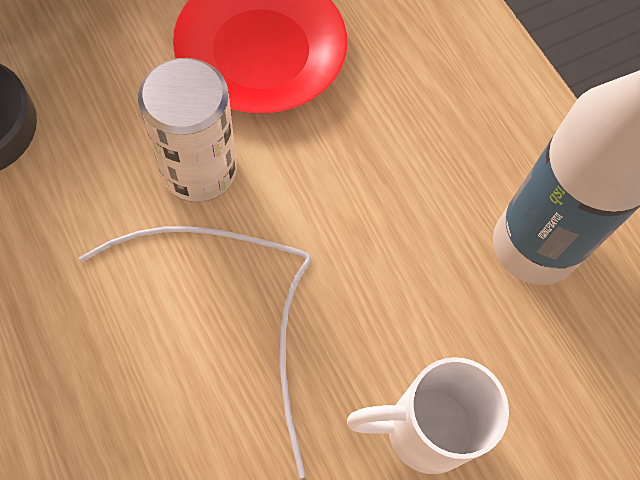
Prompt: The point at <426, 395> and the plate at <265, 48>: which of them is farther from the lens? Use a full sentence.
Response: When the point at <426, 395> and the plate at <265, 48> are compared by camera distance, the farther is the plate at <265, 48>.

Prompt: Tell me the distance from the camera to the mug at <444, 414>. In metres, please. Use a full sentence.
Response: From the lens, the mug at <444, 414> is about 0.59 meters away.

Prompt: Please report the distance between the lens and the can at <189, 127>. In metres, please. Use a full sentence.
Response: The depth at the can at <189, 127> is 0.55 meters.

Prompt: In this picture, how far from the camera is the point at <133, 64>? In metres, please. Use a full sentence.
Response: The picture puts the point at <133, 64> at a depth of 0.71 meters.

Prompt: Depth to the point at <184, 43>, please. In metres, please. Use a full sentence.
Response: Relative to the camera, the point at <184, 43> sits at a depth of 0.70 meters.

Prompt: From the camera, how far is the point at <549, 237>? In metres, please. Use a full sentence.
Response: The distance between the lens and the point at <549, 237> is 0.56 meters.

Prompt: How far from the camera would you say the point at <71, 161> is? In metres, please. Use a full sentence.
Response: The z-distance from the camera to the point at <71, 161> is 0.67 meters.

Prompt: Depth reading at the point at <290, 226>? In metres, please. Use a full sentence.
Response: In camera coordinates, the point at <290, 226> has a depth of 0.65 meters.

